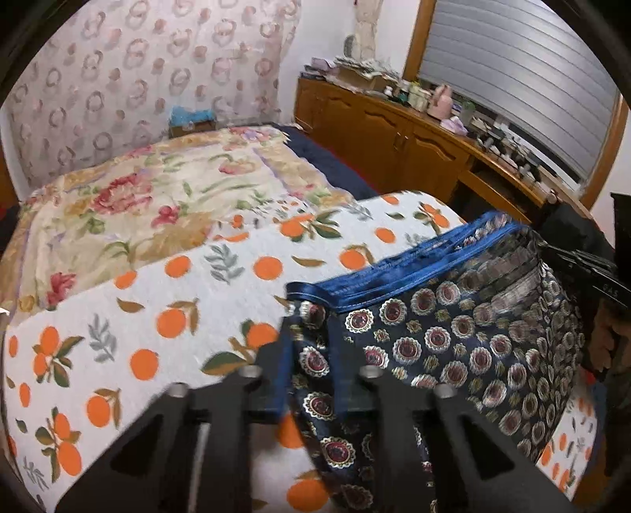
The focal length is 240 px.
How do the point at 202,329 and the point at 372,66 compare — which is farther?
the point at 372,66

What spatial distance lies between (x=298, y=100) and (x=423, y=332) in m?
2.155

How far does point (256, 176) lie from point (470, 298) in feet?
2.509

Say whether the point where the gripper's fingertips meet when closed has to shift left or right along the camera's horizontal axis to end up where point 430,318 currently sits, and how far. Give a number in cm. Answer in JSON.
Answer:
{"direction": "right", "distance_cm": 8.3}

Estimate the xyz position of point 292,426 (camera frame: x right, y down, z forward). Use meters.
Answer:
(-0.011, 0.086, 0.106)

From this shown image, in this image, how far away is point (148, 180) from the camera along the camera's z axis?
2.273ft

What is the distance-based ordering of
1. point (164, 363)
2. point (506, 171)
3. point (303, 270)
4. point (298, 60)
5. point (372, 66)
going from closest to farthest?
point (164, 363), point (303, 270), point (506, 171), point (372, 66), point (298, 60)

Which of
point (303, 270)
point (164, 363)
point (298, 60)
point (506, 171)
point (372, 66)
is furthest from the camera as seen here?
point (298, 60)

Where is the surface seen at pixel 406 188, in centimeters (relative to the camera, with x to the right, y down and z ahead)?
(53.2, -42.0, 127.0)

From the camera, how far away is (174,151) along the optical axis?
847 mm

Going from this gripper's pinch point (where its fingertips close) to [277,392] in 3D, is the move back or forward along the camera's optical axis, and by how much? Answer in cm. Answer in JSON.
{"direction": "back", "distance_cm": 6.0}

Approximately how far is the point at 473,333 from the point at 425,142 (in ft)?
3.987

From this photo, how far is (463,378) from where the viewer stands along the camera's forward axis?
5.00 inches

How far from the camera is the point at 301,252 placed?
187 mm

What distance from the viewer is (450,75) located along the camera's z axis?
1.060 metres

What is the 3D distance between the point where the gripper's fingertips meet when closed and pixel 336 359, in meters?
0.045

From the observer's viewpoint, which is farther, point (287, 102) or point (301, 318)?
point (287, 102)

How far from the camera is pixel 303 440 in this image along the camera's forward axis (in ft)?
0.332

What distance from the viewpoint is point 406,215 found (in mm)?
250

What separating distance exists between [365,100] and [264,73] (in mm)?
838

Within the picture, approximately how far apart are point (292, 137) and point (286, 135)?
0.119ft

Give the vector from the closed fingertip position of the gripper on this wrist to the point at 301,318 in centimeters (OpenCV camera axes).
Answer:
(-0.6, -0.5, -0.4)

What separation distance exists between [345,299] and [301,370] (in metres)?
0.054

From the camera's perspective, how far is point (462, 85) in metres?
1.036

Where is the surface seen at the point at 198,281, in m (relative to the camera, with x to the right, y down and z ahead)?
(-0.079, 0.013, 0.153)

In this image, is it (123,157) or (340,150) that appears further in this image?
(340,150)

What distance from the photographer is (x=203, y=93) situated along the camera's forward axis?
1.296 m
